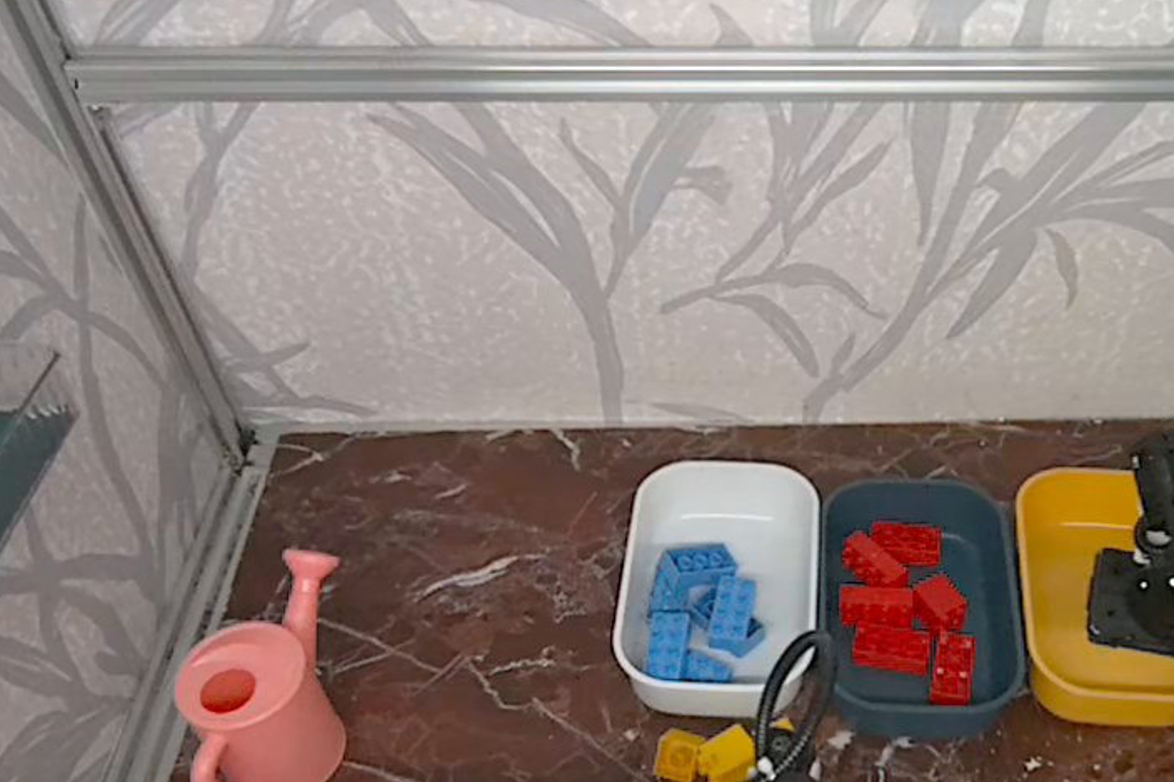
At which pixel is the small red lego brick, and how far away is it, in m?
(939, 602), 1.061 m
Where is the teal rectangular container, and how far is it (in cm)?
(979, 529), 109.1 cm
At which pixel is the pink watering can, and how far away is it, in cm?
(274, 736), 89.1 cm
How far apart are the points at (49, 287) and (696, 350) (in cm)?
55.3
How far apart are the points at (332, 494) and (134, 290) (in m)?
0.246
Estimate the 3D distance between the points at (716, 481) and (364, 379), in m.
0.389
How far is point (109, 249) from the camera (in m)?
1.054
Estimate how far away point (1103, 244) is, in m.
1.118
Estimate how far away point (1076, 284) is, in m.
1.147
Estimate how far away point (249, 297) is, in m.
1.143
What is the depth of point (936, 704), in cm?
102.0
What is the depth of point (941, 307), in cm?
116.9
